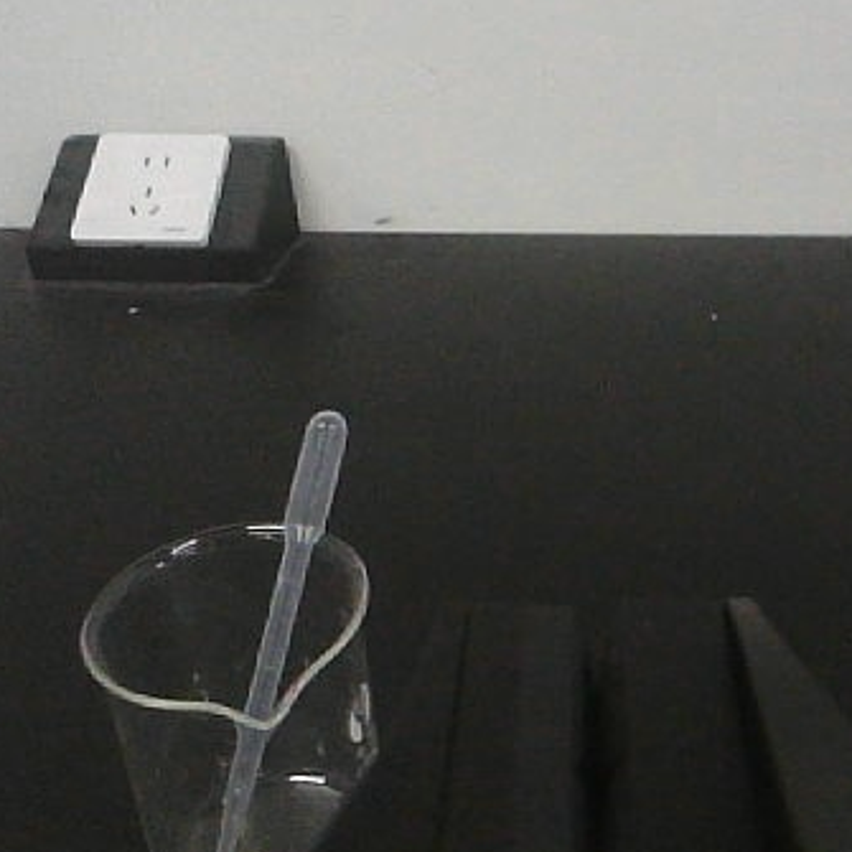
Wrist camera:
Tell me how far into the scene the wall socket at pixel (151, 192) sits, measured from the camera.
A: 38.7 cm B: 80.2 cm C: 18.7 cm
B
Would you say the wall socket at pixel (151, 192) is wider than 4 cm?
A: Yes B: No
A
